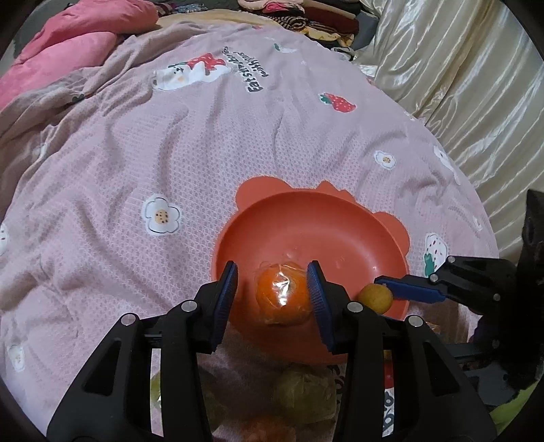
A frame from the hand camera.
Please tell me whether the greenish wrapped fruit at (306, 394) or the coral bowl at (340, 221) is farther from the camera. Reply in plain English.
Checking the greenish wrapped fruit at (306, 394) against the coral bowl at (340, 221), the farther from the camera turns out to be the coral bowl.
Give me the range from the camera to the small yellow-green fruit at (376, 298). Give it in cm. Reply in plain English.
In this image, the depth of the small yellow-green fruit at (376, 298) is roughly 12.2 centimeters.
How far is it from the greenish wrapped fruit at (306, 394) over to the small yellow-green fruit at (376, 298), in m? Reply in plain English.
The estimated distance from the small yellow-green fruit at (376, 298) to the greenish wrapped fruit at (306, 394) is 0.081 meters.
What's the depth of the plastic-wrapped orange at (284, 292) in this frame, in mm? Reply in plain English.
The distance between the lens and the plastic-wrapped orange at (284, 292) is 126 millimeters.
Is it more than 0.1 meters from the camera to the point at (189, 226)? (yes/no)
Yes.
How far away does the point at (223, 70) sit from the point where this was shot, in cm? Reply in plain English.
The point at (223, 70) lies at roughly 29.6 centimeters from the camera.
